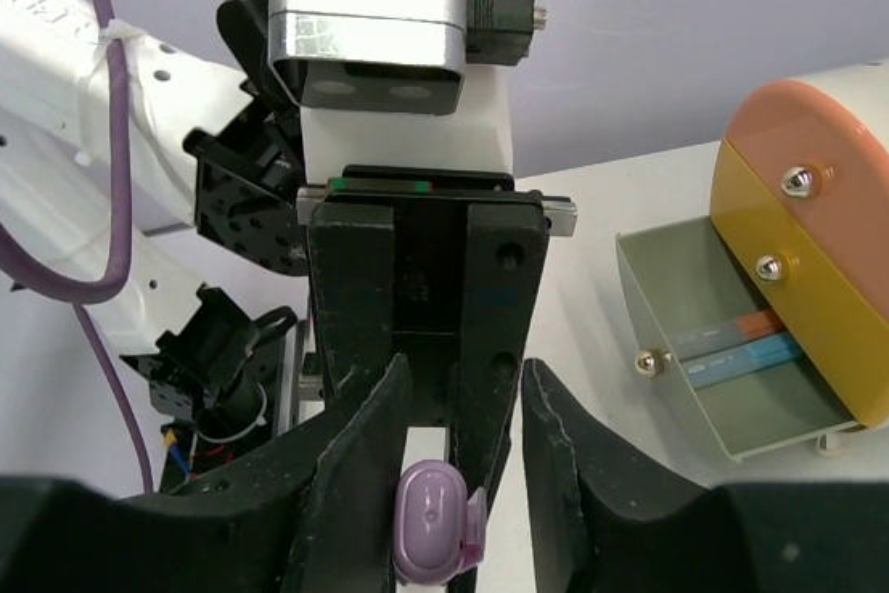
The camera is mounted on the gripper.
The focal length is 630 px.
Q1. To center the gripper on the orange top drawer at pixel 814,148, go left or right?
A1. Right.

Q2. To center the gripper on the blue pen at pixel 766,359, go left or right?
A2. Right.

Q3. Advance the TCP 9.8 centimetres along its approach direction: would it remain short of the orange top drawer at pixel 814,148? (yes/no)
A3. Yes.

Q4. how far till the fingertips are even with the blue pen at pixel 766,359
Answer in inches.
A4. 8.0 inches.

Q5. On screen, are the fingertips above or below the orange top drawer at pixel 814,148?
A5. Below.

